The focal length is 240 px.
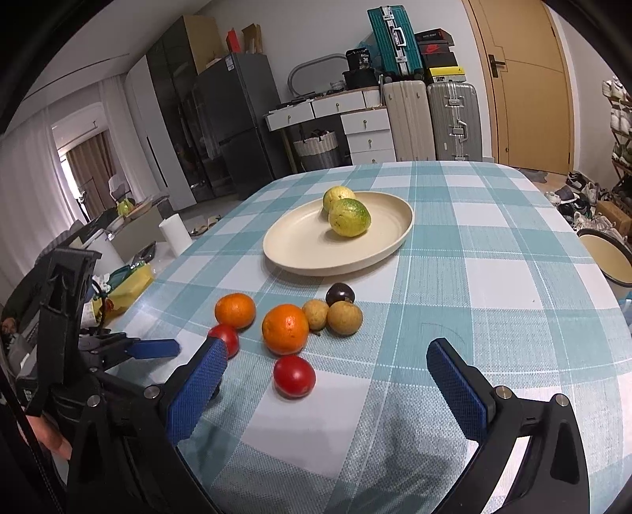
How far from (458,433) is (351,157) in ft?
7.138

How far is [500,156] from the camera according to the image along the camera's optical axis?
1.995 metres

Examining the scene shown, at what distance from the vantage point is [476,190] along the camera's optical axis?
375 mm

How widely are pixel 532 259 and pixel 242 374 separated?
1.093 feet

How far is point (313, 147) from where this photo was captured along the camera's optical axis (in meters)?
1.951

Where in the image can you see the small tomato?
(294, 376)

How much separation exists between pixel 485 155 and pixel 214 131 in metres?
3.052

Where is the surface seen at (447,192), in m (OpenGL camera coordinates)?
(0.222, 0.150, -0.391)

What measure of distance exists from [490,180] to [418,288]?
1.277 feet

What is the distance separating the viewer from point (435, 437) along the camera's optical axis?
118 millimetres

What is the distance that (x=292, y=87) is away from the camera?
2.064 meters

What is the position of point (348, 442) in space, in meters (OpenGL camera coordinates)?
(0.014, -0.111, -0.132)

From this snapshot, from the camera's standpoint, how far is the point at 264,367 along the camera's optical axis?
0.196 metres

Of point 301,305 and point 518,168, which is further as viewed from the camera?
point 518,168

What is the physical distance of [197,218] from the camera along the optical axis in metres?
2.703

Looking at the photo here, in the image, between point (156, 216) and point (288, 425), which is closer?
point (288, 425)

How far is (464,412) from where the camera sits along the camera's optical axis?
0.220ft
